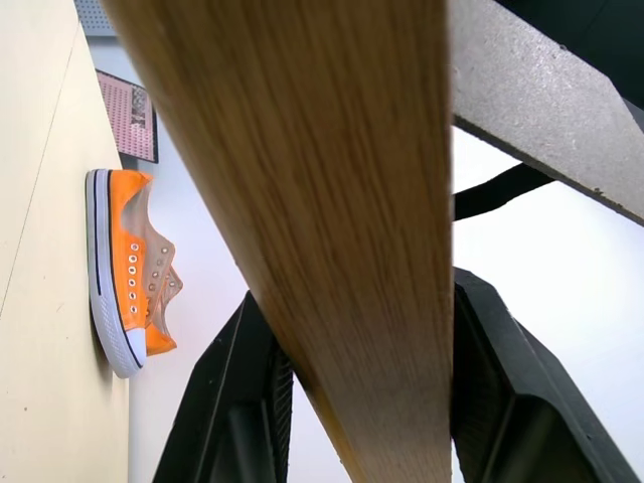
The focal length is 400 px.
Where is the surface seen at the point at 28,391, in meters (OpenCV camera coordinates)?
(-0.200, 0.105, 0.272)

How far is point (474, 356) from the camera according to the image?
0.205 feet

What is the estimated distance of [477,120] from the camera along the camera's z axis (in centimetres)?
6.3

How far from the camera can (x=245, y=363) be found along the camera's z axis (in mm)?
63

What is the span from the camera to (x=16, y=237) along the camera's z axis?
0.926 feet

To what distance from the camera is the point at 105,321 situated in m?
0.383

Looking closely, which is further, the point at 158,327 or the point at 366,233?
the point at 158,327

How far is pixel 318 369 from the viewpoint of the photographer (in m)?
0.063

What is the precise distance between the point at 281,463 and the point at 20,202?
12.75 inches

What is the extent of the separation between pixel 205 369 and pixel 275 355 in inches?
0.45

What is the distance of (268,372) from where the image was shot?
0.200ft

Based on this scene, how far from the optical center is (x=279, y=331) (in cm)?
6.0

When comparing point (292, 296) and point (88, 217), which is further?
point (88, 217)

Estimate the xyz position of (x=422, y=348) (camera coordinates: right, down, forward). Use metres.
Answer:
(0.016, 0.016, 0.060)

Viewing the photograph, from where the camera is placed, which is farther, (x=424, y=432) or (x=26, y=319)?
(x=26, y=319)

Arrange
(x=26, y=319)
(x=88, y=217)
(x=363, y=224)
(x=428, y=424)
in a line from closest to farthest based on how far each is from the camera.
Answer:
(x=363, y=224) < (x=428, y=424) < (x=26, y=319) < (x=88, y=217)

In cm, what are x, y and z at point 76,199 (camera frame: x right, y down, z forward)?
(-25.1, -4.3, 41.1)

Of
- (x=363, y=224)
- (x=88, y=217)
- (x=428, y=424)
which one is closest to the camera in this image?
(x=363, y=224)

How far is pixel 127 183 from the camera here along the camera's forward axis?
463 mm

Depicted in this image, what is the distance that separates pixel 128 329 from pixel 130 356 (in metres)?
0.029

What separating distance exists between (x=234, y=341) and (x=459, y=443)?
45mm

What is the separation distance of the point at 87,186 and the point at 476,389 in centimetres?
48.3

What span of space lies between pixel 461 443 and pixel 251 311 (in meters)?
0.045
